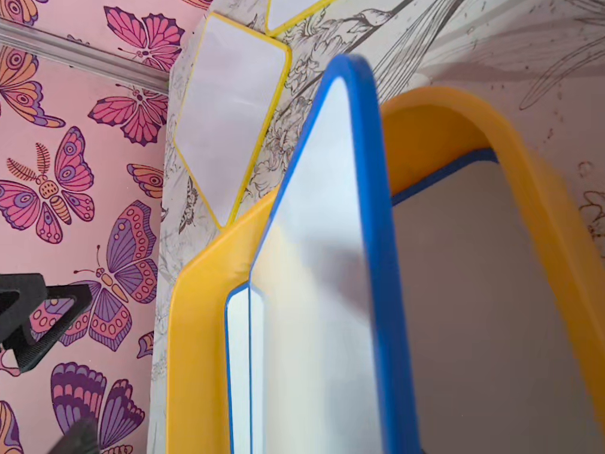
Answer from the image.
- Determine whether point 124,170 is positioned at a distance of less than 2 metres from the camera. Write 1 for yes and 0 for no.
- 1
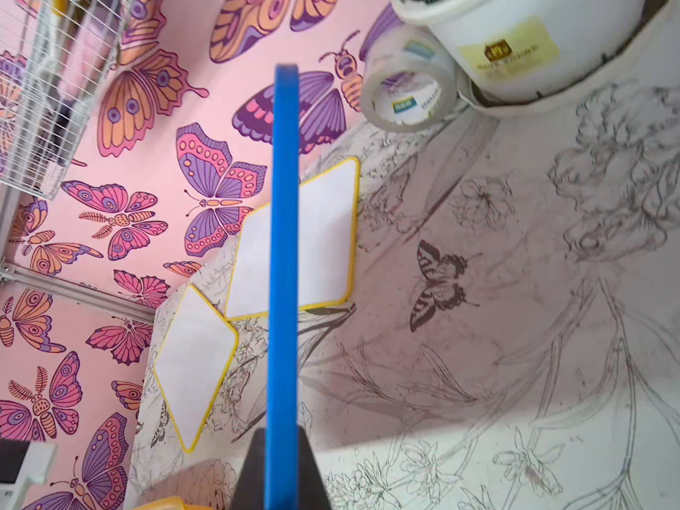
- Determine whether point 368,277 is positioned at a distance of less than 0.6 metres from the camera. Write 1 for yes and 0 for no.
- 1
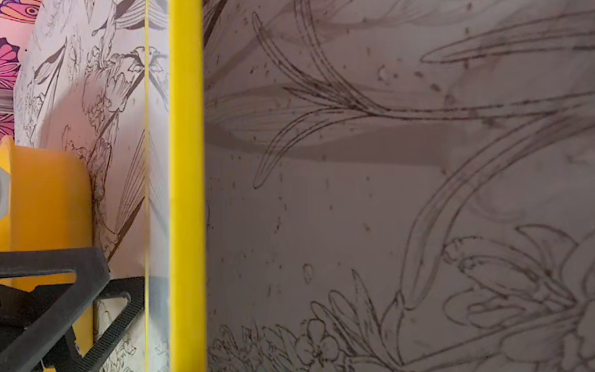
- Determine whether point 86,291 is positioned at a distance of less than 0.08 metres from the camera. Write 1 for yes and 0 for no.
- 0
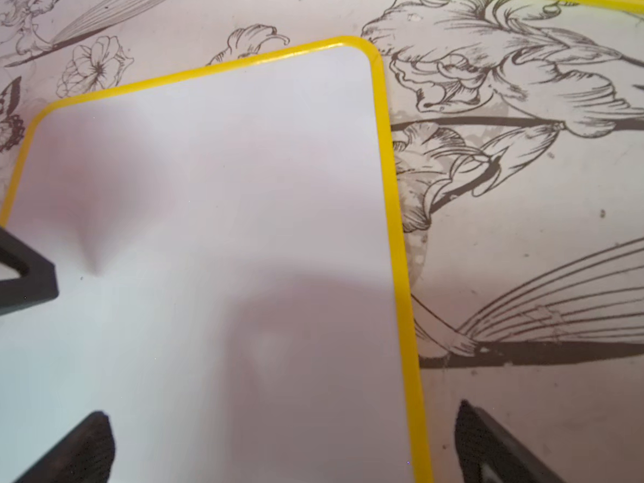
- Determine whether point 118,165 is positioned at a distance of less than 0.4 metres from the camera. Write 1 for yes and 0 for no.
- 1
